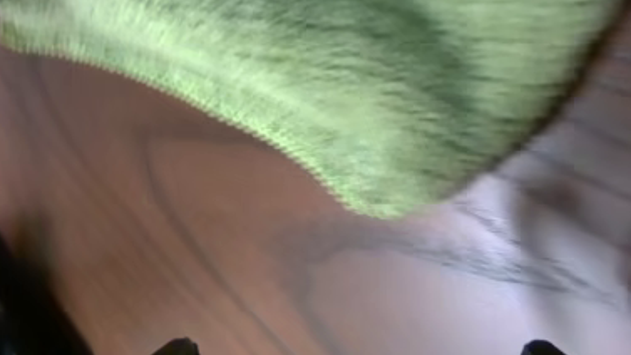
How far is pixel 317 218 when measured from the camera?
160 mm

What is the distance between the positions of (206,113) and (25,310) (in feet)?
0.83

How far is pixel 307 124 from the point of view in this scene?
0.448ft

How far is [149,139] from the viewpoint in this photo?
0.730 ft

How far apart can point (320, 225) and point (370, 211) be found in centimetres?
2.7

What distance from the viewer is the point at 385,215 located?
0.14 m

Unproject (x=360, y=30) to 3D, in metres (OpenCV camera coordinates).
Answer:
(0.010, -0.032, 0.119)

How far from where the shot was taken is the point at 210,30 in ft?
0.45

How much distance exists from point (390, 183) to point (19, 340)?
0.31m

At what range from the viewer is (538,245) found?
4.40 inches

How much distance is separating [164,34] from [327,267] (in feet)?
0.26

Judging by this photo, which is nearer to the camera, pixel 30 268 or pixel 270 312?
pixel 270 312

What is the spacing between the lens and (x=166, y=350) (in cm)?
8.9

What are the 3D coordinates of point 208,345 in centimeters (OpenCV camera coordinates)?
(-4.3, 6.8, 22.2)

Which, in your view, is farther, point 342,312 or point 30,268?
point 30,268

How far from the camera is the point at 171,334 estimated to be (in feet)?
0.80

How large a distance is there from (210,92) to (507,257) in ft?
0.29

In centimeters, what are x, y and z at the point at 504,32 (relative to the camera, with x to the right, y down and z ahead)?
(3.6, -2.8, 10.1)

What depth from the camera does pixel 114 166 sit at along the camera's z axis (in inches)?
9.85

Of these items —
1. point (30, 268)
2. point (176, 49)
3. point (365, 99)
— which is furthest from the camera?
point (30, 268)

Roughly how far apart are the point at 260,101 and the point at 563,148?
7.5 centimetres

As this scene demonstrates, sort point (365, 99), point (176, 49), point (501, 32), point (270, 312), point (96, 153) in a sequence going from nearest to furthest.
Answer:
point (501, 32) → point (365, 99) → point (176, 49) → point (270, 312) → point (96, 153)

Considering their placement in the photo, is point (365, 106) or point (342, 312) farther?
point (342, 312)
